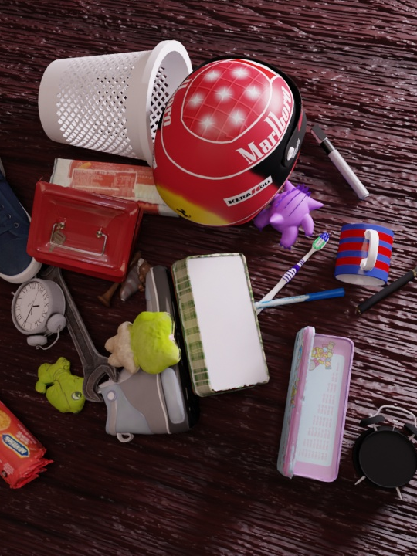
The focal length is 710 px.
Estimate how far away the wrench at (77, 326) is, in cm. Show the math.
Opposite edges: (49, 265), (100, 402)
Physical span across the line of sight: about 23.0 cm
Span in the image = sqrt((100 - 49)^2 + (402 - 265)^2) = 146 px
Depth = focal length * physical span / span in the image = 710 * 23.0 / 146 = 111.8 cm
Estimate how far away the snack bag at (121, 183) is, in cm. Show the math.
Opposite edges: (50, 176), (178, 215)
Physical span across the line of sight: about 22.0 cm
Span in the image = sqrt((178 - 50)^2 + (215 - 176)^2) = 134 px
Depth = focal length * physical span / span in the image = 710 * 22.0 / 134 = 116.6 cm
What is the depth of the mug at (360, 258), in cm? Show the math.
Opposite edges: (363, 223), (363, 286)
Physical span across the line of sight: about 9.2 cm
Span in the image = 286 - 223 = 63 px
Depth = focal length * physical span / span in the image = 710 * 9.2 / 63 = 103.7 cm
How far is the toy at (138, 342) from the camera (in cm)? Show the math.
Opposite edges: (105, 347), (179, 347)
Physical span across the line of sight: about 10.7 cm
Span in the image = 179 - 105 = 74 px
Depth = focal length * physical span / span in the image = 710 * 10.7 / 74 = 102.7 cm
